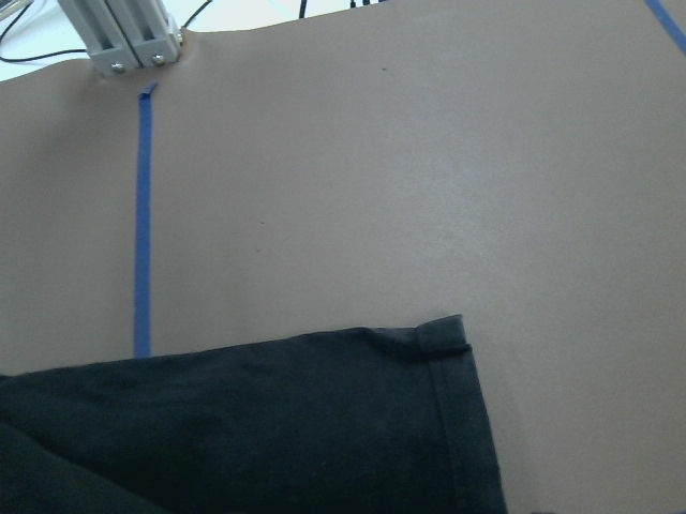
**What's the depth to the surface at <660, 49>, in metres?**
About 0.359 metres from the camera.

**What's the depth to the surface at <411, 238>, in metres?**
About 0.302 metres from the camera.

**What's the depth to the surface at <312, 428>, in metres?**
About 0.246 metres from the camera.

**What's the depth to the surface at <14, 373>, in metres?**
About 0.284 metres from the camera.

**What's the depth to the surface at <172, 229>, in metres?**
About 0.322 metres from the camera.

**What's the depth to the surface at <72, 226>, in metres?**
About 0.330 metres from the camera.

